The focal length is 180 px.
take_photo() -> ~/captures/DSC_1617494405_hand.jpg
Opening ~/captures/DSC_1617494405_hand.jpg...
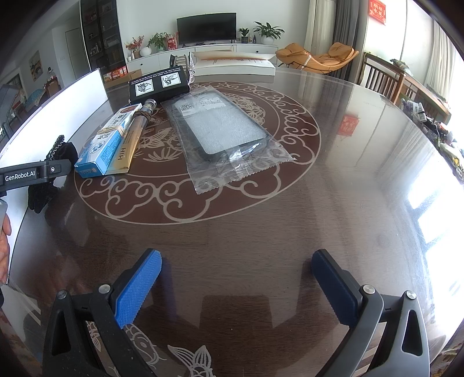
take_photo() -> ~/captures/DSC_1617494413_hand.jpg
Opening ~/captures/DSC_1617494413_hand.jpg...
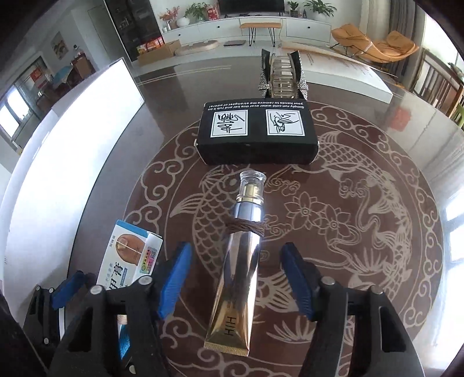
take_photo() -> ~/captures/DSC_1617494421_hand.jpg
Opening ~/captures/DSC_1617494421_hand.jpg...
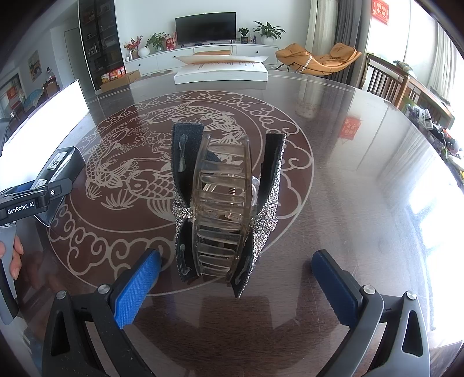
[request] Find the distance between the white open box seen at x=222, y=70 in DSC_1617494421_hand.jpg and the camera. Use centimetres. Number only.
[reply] 32.7
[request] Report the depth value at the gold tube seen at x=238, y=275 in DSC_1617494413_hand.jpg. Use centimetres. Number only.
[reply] 11.0
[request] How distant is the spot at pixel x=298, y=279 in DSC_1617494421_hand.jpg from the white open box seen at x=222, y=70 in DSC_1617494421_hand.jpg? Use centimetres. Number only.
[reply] 39.2
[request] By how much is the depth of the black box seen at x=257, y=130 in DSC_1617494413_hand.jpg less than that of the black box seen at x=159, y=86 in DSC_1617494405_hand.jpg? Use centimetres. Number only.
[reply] 9.7
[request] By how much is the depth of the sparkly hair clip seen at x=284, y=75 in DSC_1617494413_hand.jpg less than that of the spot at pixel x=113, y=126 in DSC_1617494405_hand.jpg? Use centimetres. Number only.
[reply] 2.8
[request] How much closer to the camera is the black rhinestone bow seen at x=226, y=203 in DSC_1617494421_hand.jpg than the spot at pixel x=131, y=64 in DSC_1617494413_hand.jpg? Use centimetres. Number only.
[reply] 211.5
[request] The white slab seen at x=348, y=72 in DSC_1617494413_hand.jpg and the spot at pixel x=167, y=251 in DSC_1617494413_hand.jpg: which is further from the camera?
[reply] white slab seen at x=348, y=72 in DSC_1617494413_hand.jpg
